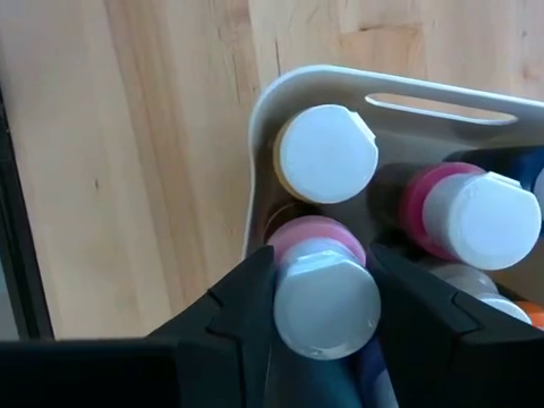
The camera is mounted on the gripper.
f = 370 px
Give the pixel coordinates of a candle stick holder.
The camera can't see the candle stick holder from here.

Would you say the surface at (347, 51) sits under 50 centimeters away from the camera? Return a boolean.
true

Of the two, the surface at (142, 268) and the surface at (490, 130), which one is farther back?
Farther: the surface at (142, 268)

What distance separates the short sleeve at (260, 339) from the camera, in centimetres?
I can't answer that: there isn't a short sleeve in the photo.

